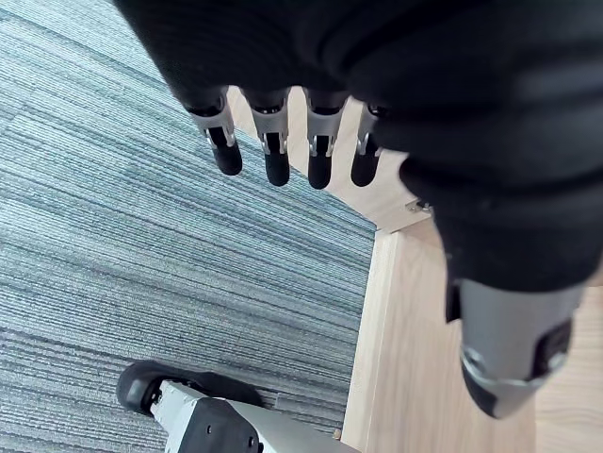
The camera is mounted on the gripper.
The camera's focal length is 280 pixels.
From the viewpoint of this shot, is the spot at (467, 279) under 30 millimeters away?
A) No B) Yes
A
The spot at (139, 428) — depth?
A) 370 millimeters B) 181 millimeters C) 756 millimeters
A
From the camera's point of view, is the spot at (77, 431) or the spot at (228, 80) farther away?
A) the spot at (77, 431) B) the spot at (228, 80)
A
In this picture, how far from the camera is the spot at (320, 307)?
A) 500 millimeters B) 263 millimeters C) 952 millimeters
A
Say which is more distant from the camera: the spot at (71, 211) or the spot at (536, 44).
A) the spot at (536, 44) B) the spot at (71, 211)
B
